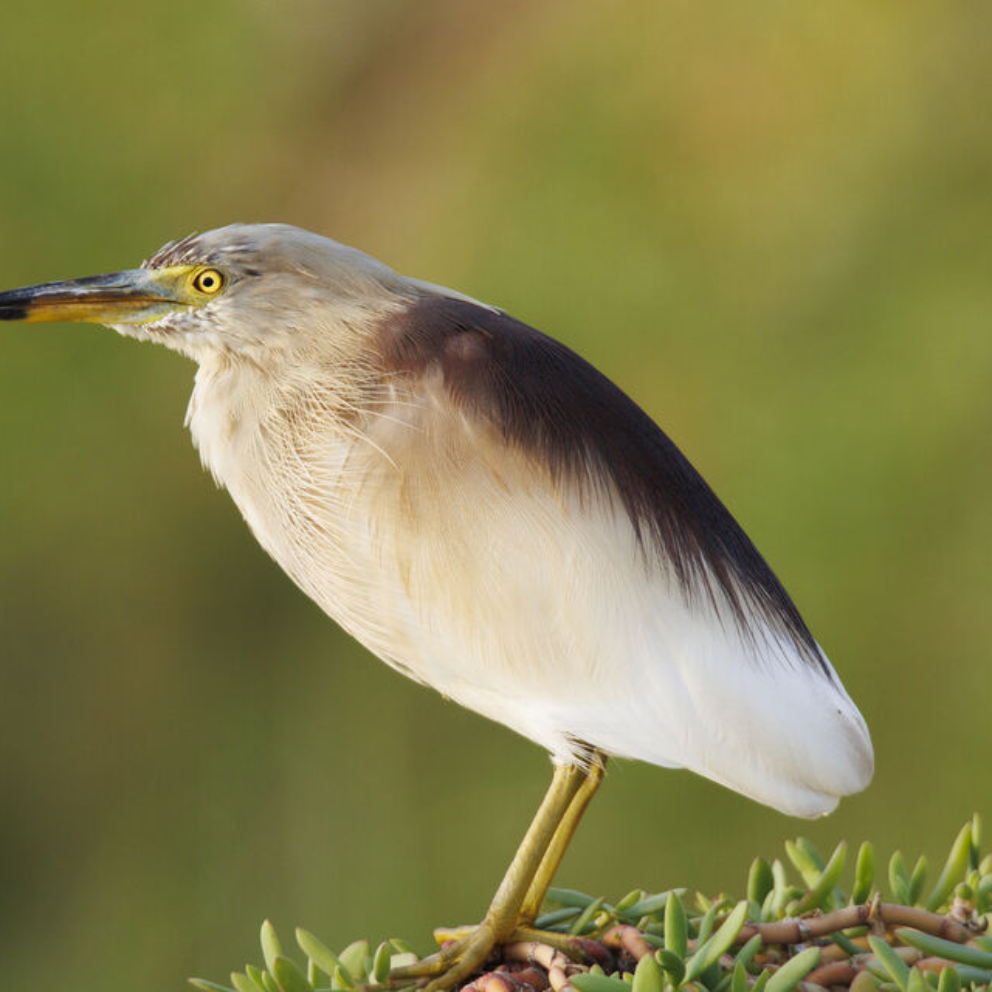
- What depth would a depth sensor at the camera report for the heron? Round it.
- About 76 cm
